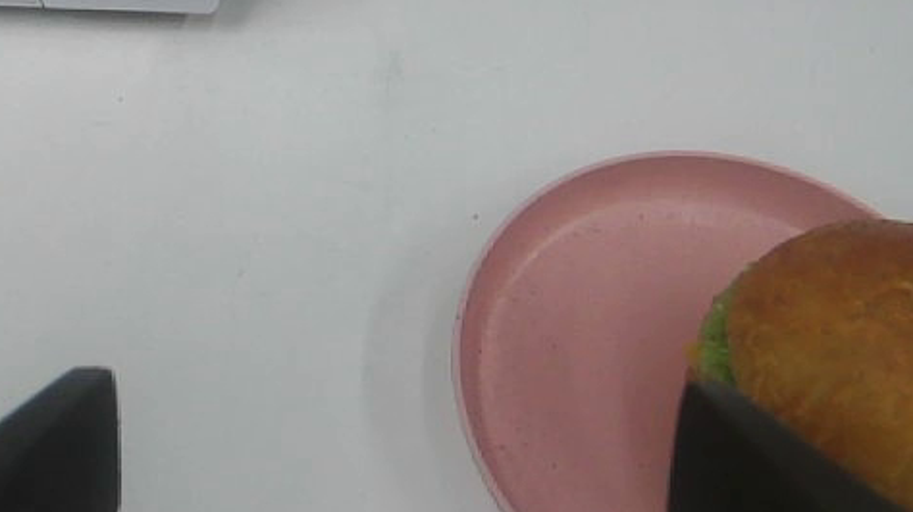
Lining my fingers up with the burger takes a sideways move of fourteen centimetres right.
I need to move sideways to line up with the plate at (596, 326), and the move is eight centimetres right.
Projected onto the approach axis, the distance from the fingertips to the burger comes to fourteen centimetres.
